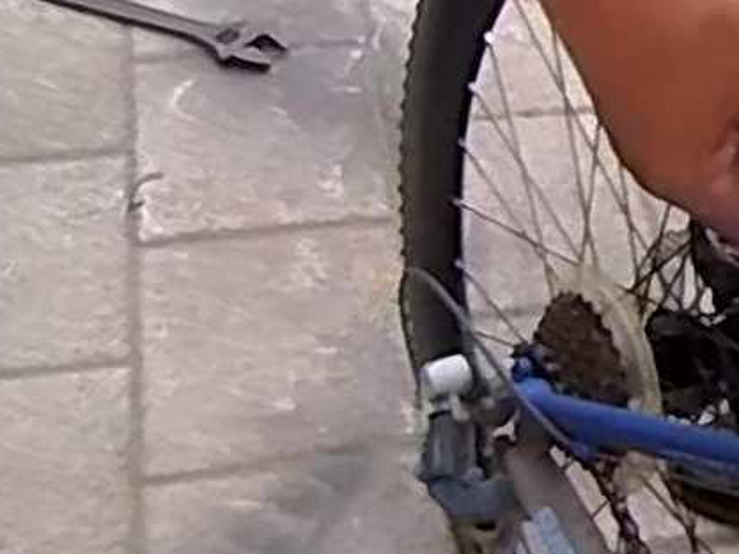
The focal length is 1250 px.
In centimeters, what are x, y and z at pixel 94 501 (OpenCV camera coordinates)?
(-21.6, 17.8, 103.2)

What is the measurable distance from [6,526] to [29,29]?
575 mm

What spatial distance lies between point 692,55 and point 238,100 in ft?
3.065

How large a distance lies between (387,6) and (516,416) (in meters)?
0.787

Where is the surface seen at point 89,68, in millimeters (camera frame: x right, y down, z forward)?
(-284, -214, 1319)

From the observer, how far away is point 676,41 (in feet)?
1.304

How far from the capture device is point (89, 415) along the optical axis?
3.569 feet

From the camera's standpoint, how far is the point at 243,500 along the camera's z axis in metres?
1.036

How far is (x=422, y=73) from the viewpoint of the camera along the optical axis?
892mm

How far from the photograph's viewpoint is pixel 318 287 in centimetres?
117.0

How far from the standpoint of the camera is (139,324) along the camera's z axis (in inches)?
45.10

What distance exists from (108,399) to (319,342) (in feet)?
0.604

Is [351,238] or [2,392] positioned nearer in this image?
[2,392]

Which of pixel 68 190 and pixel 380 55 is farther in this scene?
pixel 380 55

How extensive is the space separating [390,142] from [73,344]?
37.5 centimetres

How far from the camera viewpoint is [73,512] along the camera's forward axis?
3.365 ft

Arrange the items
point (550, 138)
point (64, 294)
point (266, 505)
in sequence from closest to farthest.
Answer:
point (266, 505), point (64, 294), point (550, 138)

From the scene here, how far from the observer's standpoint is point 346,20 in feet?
4.573

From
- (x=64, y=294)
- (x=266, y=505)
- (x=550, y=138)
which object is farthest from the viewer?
(x=550, y=138)

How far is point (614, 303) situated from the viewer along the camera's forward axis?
69.1 centimetres

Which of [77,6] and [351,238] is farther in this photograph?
[77,6]

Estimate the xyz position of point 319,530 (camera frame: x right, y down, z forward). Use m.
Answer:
(-0.039, 0.203, 1.023)

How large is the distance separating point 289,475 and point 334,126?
0.395 metres
